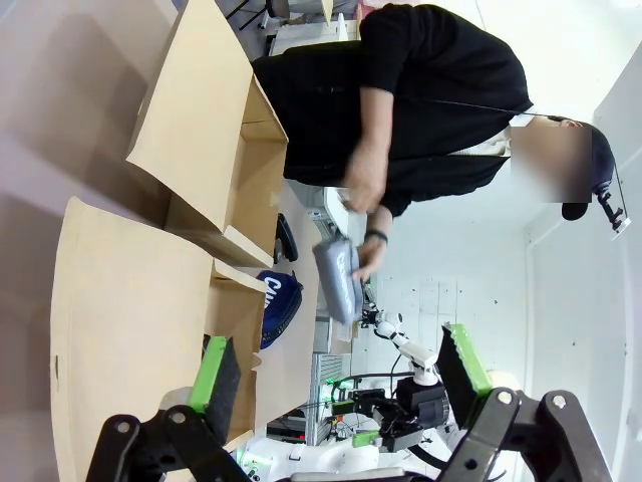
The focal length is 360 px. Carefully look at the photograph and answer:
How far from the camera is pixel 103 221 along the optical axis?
234 millimetres

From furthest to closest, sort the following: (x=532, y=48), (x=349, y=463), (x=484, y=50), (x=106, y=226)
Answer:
(x=532, y=48)
(x=349, y=463)
(x=484, y=50)
(x=106, y=226)

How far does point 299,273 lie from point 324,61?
22.47 inches

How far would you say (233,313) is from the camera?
1.806ft

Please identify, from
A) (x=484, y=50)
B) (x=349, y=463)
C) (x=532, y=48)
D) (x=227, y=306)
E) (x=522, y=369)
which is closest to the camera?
(x=227, y=306)

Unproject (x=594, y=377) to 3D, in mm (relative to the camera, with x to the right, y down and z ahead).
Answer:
(1873, 895, 1873)

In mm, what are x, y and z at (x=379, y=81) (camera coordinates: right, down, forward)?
(112, -313, 640)

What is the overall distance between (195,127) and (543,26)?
2.578 m

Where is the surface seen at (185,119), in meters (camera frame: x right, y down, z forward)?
(-0.119, -0.111, 0.291)

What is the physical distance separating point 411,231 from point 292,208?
9.842 feet

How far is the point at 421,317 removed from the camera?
341.8 cm

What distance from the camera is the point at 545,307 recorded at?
2.866 metres

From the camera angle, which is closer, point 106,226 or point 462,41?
point 106,226

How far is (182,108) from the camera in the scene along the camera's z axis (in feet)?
0.929

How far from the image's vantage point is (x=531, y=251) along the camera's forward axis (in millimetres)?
3344

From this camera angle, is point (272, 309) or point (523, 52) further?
point (523, 52)

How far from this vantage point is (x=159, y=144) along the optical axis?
10.04 inches

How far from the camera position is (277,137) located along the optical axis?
2.067 feet

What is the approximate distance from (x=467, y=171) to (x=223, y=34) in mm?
664

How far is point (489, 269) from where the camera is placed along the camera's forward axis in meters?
3.424

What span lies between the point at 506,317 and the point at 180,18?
11.970ft

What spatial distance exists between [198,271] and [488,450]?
0.328m

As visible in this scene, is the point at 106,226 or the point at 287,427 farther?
the point at 287,427
